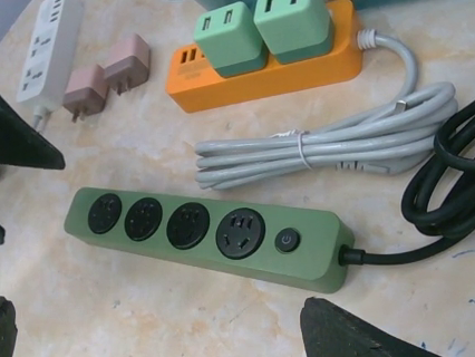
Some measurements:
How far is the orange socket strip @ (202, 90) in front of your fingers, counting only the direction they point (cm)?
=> about 27 centimeters
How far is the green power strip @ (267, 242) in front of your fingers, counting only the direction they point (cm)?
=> about 12 centimeters
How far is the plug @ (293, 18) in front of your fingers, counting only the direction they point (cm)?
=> about 23 centimeters
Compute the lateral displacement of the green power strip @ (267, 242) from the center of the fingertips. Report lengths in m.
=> 0.06 meters to the right
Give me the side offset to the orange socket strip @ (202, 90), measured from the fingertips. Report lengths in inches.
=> 1 inch to the right
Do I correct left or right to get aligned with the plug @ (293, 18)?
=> right
